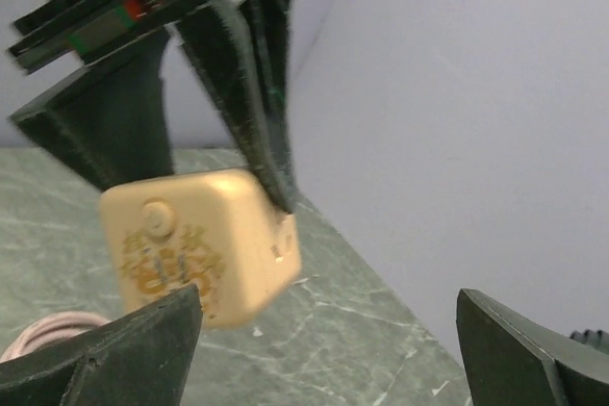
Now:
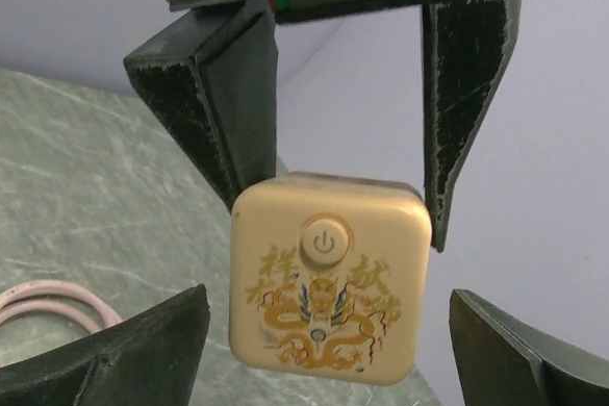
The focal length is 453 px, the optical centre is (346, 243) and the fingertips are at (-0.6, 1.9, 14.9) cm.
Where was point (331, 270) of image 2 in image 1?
[169, 241]
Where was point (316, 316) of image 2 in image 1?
[170, 279]
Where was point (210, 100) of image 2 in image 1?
[75, 133]
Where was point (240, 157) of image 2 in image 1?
[120, 170]
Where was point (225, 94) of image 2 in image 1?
[91, 125]
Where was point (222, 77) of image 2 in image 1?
[85, 114]
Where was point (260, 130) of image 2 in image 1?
[144, 147]
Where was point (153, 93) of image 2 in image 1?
[37, 136]
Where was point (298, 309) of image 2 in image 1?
[156, 276]
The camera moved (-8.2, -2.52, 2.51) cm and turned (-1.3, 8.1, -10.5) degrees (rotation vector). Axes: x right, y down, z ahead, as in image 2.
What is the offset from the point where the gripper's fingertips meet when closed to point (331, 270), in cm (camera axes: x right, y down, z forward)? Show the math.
Match in image 1: (169, 241)
Lens distortion: small
Corrected for the turn = (169, 241) rotated by (1.3, -8.1, 10.5) degrees = (95, 190)
Shift in x = 95 - 331 = -236 px
Pixels from centre = 95 - 346 = -251 px
Depth = (focal length * move right - pixels from centre * move ahead) / shift = (453 * (-8.2) - (-251) * 2.51) / (-236) = (-3714.6 - (-630.01)) / (-236) = -3084.59 / (-236) = 13.1 cm
Right of the camera = (x - centre x) * depth / focal length = (331 - 346) * 13.1 / 453 = -0.4 cm
Down from the camera = (y - centre y) * depth / focal length = (270 - 243) * 13.1 / 453 = 0.8 cm
Offset = (right, down, depth) - fingertips = (-0.4, 0.8, 13.1) - (-0.6, 1.9, 14.9) = (0.2, -1.1, -1.8) cm
Between the fingers? no
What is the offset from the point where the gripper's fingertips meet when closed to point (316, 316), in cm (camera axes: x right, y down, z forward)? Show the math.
Match in image 1: (170, 279)
Lens distortion: small
Corrected for the turn = (170, 279) rotated by (1.3, -8.1, 10.5) degrees = (89, 230)
Shift in x = 89 - 316 = -227 px
Pixels from centre = 89 - 346 = -257 px
Depth = (focal length * move right - pixels from centre * move ahead) / shift = (453 * (-8.2) - (-257) * 2.51) / (-227) = (-3714.6 - (-645.07)) / (-227) = -3069.53 / (-227) = 13.5 cm
Right of the camera = (x - centre x) * depth / focal length = (316 - 346) * 13.5 / 453 = -0.9 cm
Down from the camera = (y - centre y) * depth / focal length = (316 - 243) * 13.5 / 453 = 2.2 cm
Offset = (right, down, depth) - fingertips = (-0.9, 2.2, 13.5) - (-0.6, 1.9, 14.9) = (-0.3, 0.3, -1.4) cm
Between the fingers? yes
